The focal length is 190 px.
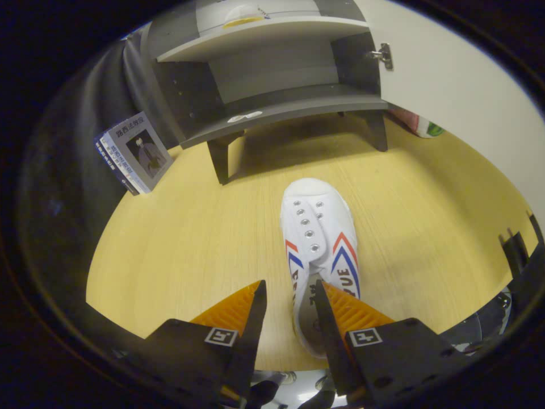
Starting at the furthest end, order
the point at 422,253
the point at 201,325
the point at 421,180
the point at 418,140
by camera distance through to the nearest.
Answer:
the point at 418,140
the point at 421,180
the point at 422,253
the point at 201,325

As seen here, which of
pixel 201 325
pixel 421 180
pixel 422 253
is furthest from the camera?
pixel 421 180

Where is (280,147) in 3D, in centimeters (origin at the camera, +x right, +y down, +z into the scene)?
(1.5, -15.2, 42.0)

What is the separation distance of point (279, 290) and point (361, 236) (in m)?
0.131

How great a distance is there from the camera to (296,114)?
0.243 metres

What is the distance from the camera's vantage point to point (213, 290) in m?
0.230

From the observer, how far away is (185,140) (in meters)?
0.274

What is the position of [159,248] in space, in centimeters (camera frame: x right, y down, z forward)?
(-23.4, 9.8, 32.1)

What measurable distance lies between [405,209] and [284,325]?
0.241 m

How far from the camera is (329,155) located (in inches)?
13.81

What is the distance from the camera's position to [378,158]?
30.7cm

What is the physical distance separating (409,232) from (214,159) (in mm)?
355

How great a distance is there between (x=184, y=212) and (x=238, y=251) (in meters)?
0.184

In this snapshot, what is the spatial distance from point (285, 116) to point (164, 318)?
1.370 feet

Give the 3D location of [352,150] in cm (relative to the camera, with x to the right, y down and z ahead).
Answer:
(16.0, -13.1, 34.3)

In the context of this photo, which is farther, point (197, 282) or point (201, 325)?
point (197, 282)

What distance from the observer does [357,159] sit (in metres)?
0.320

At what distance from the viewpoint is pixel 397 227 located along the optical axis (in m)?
0.207

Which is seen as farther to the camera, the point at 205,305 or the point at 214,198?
the point at 214,198

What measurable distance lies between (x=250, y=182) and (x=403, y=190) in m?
0.278

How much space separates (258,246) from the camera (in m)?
0.257

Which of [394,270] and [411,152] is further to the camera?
[411,152]

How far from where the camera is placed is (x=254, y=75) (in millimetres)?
382
